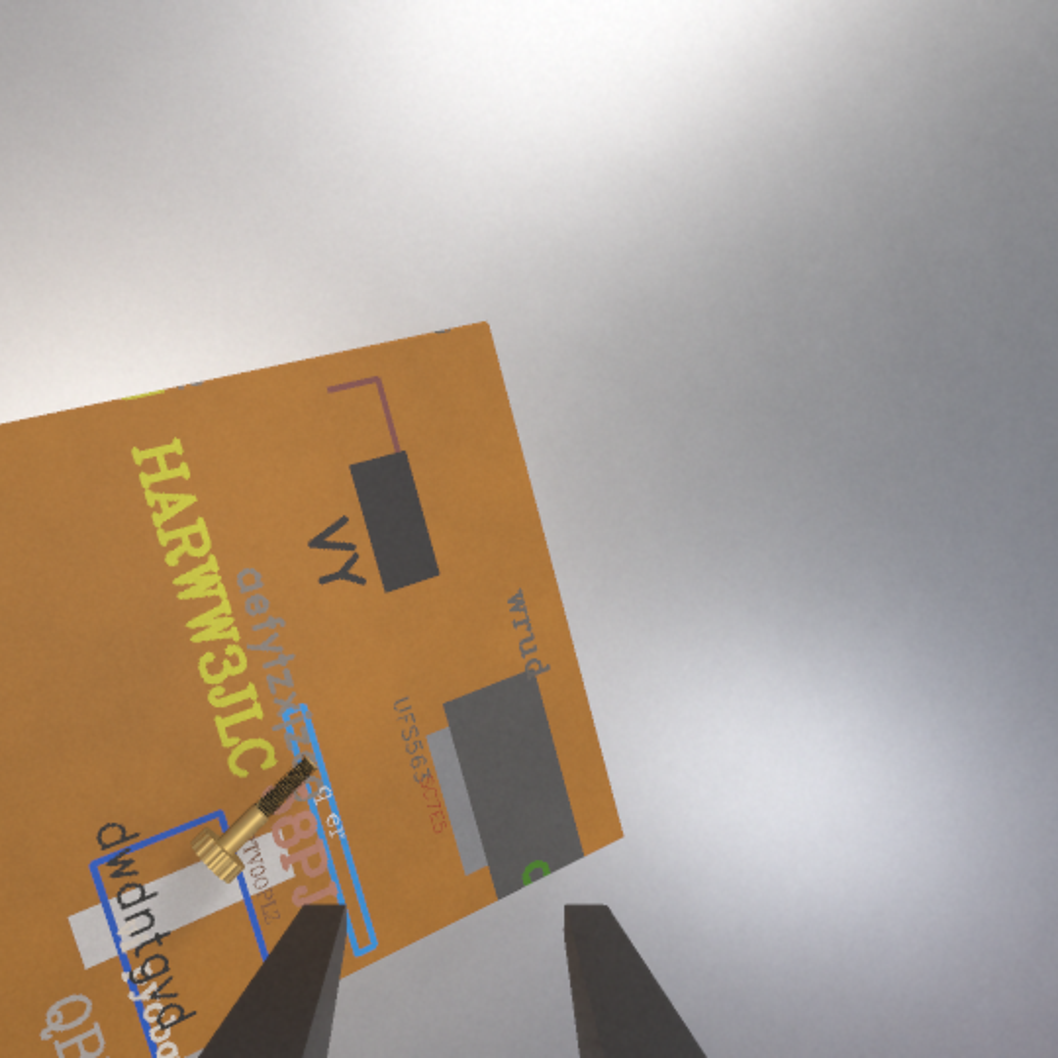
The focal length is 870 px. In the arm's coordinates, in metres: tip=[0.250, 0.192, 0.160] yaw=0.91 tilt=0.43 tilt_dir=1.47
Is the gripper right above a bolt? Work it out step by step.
Bolt: pixel (247, 825)
Where the gripper would land: (323, 771)
Offset right in the image ≈ -0.021 m
Offset up in the image ≈ -0.009 m
Image right, in the arm's axes = (cos(yaw), sin(yaw)) = (cos(0.91), sin(0.91)) = (0.614, 0.790)
Image up, in the arm's axes = (-sin(yaw), cos(yaw)) = (-0.790, 0.614)
Move = offset right × image right + offset up × image up = -0.021 × (0.614, 0.790) + (-0.009) × (-0.790, 0.614) = (-0.006, -0.022) m
Target = tip + move = (0.250, 0.192) + (-0.006, -0.022) = (0.244, 0.170) m
Length of the move = √((-0.006)² + (-0.022)²) = 0.023 m
Lined up (within 0.02 m)? 0.023 ≥ 0.02, so no
